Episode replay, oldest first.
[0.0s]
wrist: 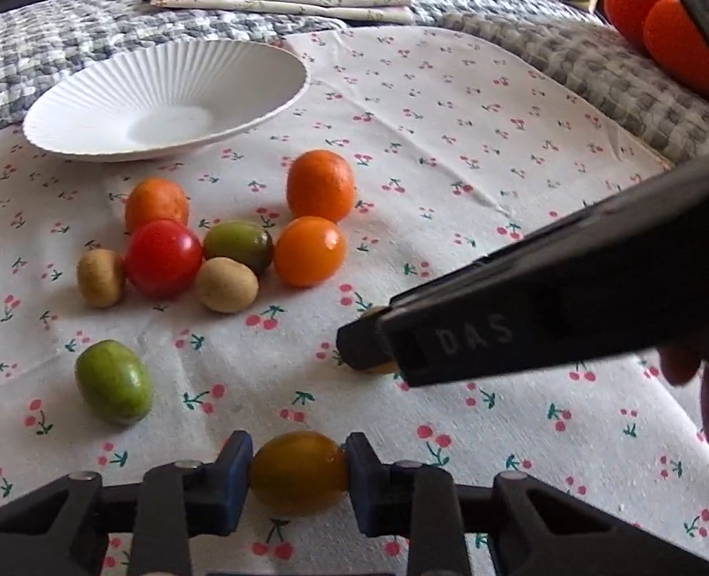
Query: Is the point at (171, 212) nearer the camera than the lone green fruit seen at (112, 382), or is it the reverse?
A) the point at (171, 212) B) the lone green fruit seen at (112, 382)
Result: B
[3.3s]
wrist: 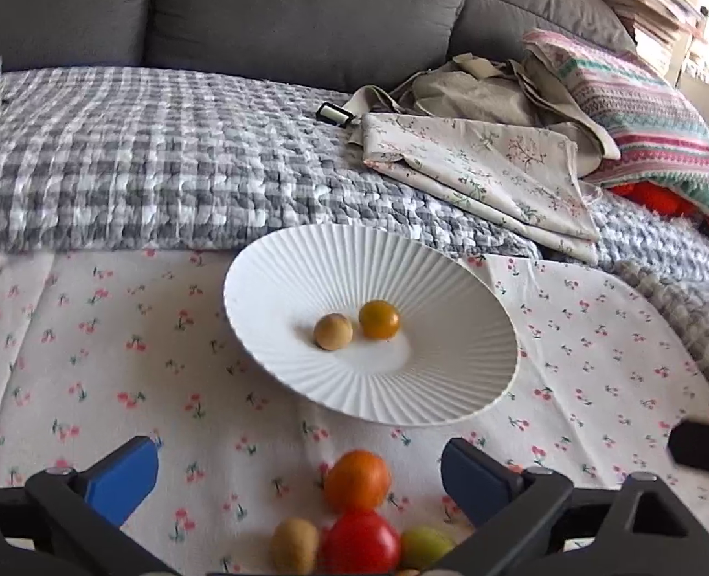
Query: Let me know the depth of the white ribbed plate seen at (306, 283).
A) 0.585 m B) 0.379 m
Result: B
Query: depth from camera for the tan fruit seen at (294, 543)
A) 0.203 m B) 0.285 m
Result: A
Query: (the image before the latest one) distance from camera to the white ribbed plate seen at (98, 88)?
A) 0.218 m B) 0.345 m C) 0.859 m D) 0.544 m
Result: B
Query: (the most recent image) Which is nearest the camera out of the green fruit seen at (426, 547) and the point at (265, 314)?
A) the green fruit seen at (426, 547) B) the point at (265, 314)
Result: A
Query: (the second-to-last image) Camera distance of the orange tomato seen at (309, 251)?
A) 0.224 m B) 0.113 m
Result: A
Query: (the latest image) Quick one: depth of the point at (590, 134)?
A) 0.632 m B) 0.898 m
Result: A
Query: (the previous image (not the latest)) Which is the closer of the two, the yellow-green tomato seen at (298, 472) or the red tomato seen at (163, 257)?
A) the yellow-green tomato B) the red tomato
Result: A
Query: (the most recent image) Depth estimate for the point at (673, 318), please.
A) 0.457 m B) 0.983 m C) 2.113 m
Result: A
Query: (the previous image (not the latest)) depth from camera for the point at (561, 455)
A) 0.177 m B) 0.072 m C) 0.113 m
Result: A
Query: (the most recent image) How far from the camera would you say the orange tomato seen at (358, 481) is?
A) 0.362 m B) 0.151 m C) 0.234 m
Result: C
